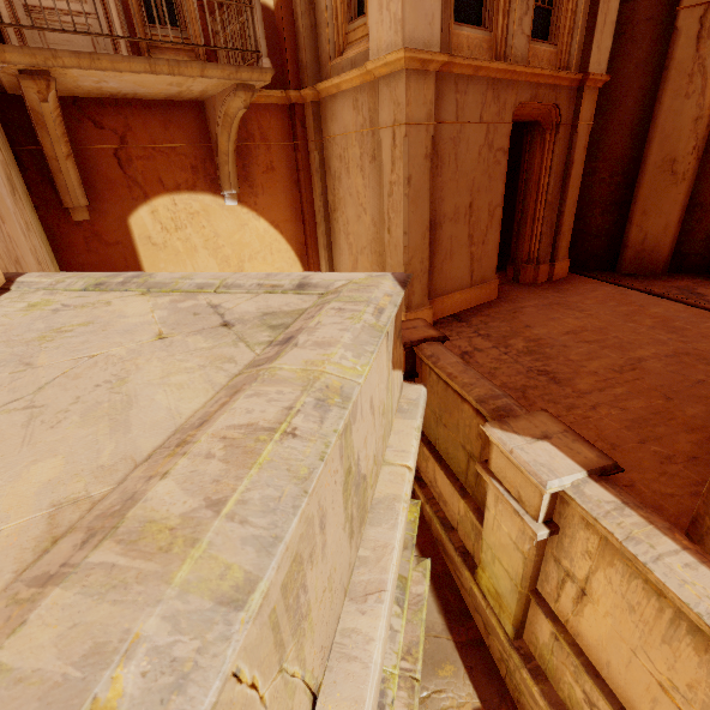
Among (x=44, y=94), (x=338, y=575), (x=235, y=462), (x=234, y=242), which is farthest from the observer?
(x=234, y=242)

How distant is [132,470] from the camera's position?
38.8 inches

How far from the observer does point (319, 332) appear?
1.62 meters

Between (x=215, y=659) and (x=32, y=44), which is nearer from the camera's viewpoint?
(x=215, y=659)

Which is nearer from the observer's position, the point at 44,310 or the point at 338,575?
the point at 338,575

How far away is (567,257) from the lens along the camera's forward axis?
10.7m

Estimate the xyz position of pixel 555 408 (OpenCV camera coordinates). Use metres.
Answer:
(2.71, 0.73, 5.15)

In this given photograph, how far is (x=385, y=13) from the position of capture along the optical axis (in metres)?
5.85

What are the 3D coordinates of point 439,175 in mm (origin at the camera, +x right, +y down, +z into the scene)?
(1589, -3353, 7242)

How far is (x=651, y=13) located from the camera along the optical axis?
888 centimetres

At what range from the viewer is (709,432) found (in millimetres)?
4515

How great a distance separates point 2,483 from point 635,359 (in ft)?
25.0

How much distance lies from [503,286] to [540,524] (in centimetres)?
879

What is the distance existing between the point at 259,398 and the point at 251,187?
27.6 feet

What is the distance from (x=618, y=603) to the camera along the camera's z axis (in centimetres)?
219

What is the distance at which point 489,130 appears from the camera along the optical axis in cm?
762

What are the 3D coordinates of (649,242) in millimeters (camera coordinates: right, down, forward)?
(7857, -2978, 10233)

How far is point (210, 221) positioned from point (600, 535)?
27.5 feet

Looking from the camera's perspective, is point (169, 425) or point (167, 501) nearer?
point (167, 501)

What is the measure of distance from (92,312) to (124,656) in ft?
7.28

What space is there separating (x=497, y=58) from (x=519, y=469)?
805 centimetres

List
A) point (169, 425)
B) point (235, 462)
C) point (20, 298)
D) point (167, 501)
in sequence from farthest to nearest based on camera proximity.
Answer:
1. point (20, 298)
2. point (169, 425)
3. point (235, 462)
4. point (167, 501)

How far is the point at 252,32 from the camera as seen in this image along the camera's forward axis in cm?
610
